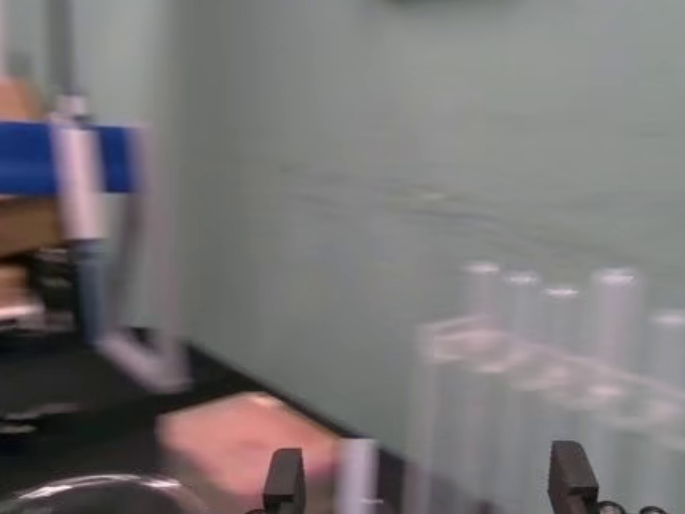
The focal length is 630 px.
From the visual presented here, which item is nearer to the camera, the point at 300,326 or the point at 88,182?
the point at 88,182

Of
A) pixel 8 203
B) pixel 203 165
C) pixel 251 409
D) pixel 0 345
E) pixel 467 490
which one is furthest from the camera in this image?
pixel 8 203

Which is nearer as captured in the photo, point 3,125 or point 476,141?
point 3,125

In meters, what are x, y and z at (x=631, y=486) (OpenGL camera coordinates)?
(0.308, -0.245, -0.649)

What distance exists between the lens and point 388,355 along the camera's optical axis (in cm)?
94.8

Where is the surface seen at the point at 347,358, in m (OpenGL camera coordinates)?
(0.009, -0.164, -1.025)

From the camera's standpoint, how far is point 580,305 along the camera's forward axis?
2.274 feet

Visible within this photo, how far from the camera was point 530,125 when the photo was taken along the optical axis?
28.18 inches

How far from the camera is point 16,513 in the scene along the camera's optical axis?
0.910 feet

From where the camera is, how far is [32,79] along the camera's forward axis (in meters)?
2.110

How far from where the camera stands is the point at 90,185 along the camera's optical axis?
0.606 metres

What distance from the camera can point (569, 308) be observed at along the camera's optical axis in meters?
0.705

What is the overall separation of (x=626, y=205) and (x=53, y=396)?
61.8 cm

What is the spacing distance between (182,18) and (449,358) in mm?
1204

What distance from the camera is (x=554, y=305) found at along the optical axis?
71.8cm

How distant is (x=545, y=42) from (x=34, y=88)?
6.235 ft

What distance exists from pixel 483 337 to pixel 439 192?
554 millimetres

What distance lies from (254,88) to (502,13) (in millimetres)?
536

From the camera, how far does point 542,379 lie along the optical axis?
0.263 metres

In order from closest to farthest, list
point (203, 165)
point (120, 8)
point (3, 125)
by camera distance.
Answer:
1. point (3, 125)
2. point (203, 165)
3. point (120, 8)

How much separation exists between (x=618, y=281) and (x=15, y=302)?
1.727 m

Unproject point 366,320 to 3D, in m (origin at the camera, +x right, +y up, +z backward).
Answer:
(0.039, -0.098, -0.978)

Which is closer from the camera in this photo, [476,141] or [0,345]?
[0,345]
